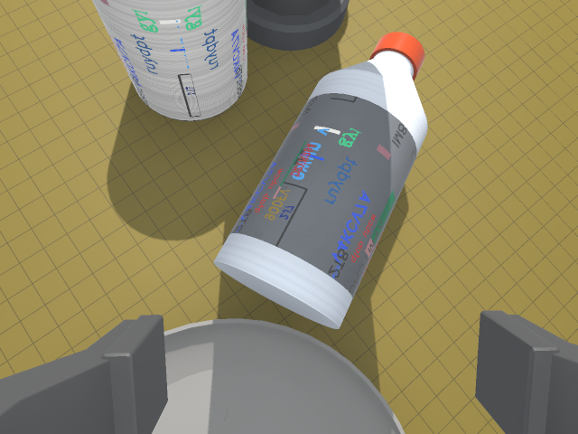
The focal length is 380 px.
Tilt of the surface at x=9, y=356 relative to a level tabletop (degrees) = 0°
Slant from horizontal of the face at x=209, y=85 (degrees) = 90°
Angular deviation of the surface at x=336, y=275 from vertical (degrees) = 57°
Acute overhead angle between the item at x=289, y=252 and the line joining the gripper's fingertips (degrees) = 62°
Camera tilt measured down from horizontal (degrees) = 73°
